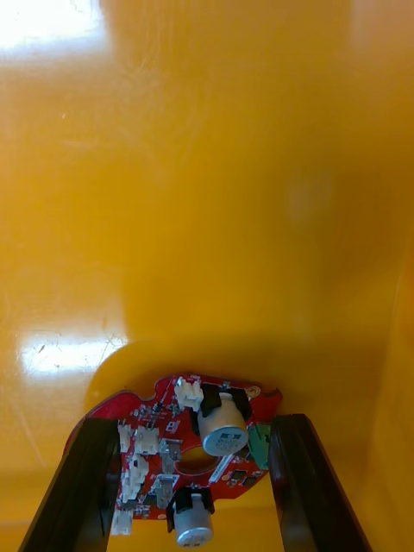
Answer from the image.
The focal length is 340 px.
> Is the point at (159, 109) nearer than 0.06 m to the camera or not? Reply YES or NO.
NO
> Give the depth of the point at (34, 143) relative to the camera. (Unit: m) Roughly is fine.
~0.10 m
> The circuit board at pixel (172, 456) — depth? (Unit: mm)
~135 mm
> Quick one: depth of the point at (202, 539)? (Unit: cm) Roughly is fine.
~14 cm
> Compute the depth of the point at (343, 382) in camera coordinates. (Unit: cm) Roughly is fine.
~13 cm
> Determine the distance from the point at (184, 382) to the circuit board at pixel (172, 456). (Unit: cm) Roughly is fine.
~4 cm
